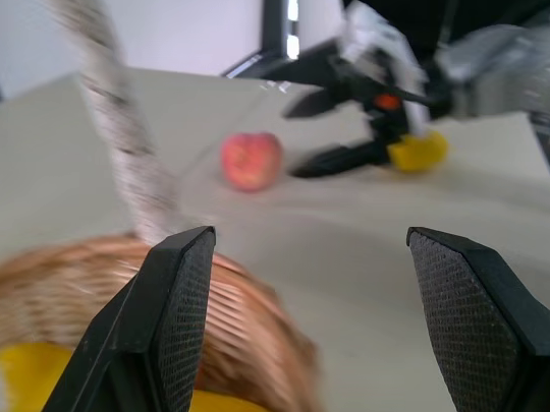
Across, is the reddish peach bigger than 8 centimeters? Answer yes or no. No.
